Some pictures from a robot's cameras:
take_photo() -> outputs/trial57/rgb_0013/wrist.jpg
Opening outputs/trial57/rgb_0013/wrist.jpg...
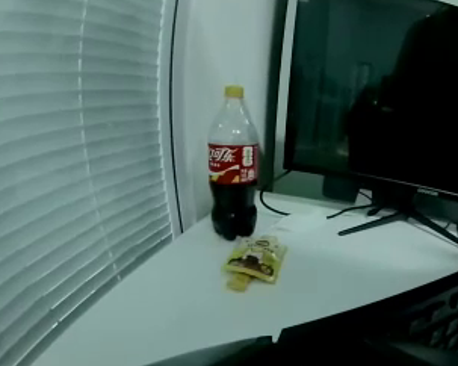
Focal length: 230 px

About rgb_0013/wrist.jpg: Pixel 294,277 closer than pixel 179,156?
yes
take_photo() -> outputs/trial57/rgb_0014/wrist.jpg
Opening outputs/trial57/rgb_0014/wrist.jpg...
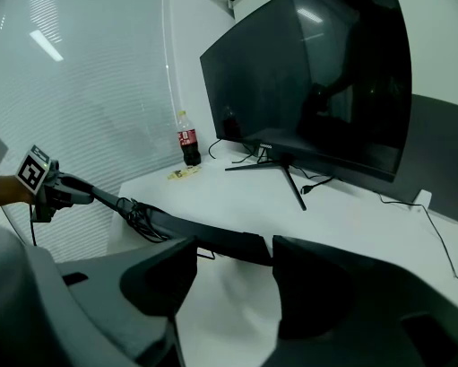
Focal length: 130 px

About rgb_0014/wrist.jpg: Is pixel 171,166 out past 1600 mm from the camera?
no
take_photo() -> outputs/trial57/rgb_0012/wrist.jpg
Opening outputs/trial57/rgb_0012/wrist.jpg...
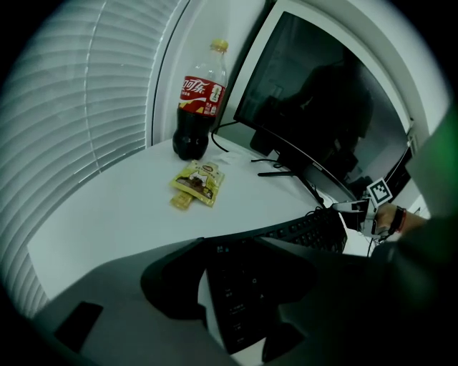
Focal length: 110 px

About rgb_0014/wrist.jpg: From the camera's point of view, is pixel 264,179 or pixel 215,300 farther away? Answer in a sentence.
Pixel 264,179 lies farther out.
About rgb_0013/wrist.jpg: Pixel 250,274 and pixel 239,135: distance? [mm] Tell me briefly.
Best guess: 208 mm.
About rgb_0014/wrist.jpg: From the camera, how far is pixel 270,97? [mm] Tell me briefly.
286 mm from the camera.
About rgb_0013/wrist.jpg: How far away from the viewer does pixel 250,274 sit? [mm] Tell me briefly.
305 mm from the camera.
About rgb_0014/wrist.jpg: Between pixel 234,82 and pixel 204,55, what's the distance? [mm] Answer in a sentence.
It's about 220 mm.
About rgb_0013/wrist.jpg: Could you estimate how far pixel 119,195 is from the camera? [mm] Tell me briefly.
Roughly 394 mm.
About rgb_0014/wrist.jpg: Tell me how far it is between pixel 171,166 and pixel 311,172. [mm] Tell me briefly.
Roughly 636 mm in a straight line.
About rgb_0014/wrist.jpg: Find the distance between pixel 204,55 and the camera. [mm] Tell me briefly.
399 mm from the camera.
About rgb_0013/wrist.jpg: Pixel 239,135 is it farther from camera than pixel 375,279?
yes
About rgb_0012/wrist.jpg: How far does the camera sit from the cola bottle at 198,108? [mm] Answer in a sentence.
It's 161 mm away.
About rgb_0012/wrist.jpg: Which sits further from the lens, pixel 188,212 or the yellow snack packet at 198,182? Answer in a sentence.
The yellow snack packet at 198,182 lies farther out.
